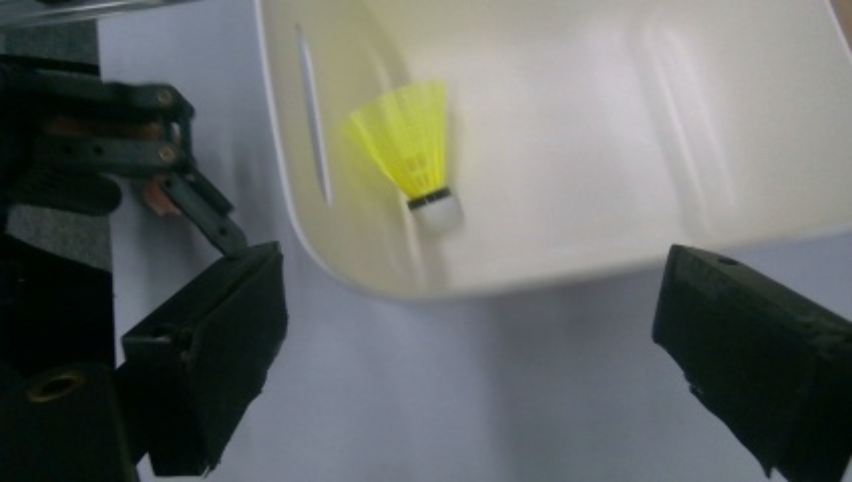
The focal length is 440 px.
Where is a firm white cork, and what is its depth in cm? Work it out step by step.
Location: (435, 209)
Edges: (421, 224), (459, 205)
Size in the image = √((459 − 421)² + (224 − 205)²) = 42 px
True size ≈ 2.6 cm
Depth = focal length × true size / size in the image = 440 × 2.6 / 42 = 27.2 cm
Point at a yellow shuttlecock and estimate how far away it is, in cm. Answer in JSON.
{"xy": [414, 141], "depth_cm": 25.4}
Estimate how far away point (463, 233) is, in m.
0.28
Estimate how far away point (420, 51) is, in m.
0.30
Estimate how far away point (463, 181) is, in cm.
28.4
